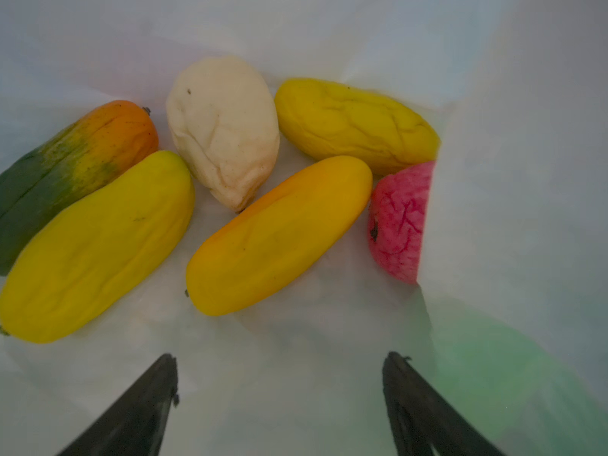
what's the in-plane offset to the pale cream bumpy fruit seen at 221,108 from the tool tip's line
Answer: Left by 1.1 inches; up by 3.0 inches.
What's the approach-axis offset to the yellow fruit seen at 262,250 from the fingertips?
Answer: 2.0 inches.
How far in front of the end effector tip, along its axis, is the pale cream bumpy fruit seen at 221,108?
Answer: 3.4 inches.
What lateral correction lines the TCP up with the yellow fruit seen at 262,250?
Answer: Left by 0.3 inches.
